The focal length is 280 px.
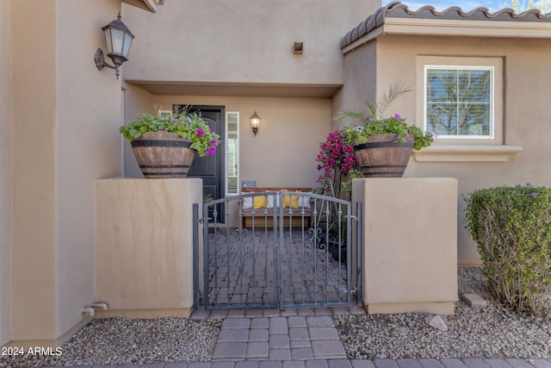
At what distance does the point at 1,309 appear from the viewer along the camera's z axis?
203 cm

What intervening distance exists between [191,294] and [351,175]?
96.0 inches

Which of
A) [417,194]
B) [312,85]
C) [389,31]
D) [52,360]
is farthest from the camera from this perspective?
[312,85]

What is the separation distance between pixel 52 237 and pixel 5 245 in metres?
0.30

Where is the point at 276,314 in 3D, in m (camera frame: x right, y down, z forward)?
(0.01, 1.19, 2.60)

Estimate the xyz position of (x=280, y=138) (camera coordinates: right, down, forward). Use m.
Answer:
(0.10, -0.96, 5.97)

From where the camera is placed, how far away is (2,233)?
203cm

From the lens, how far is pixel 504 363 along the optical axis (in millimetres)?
2002

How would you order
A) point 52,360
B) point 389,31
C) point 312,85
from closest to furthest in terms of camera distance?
point 52,360 < point 389,31 < point 312,85

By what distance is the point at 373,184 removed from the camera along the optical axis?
8.50 feet

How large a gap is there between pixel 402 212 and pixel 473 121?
2520mm

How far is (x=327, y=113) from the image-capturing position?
19.5 ft

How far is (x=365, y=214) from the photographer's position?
2.60m

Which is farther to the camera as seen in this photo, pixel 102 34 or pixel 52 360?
pixel 102 34

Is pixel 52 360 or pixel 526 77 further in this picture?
pixel 526 77

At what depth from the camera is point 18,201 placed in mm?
2090

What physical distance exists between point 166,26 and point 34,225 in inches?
158

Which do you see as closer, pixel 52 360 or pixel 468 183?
pixel 52 360

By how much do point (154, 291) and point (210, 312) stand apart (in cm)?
54

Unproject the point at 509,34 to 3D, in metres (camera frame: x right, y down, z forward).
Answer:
(3.00, -1.93, 3.64)

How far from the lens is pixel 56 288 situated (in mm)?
2111

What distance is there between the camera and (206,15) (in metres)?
4.82

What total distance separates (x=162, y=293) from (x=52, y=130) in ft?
5.15
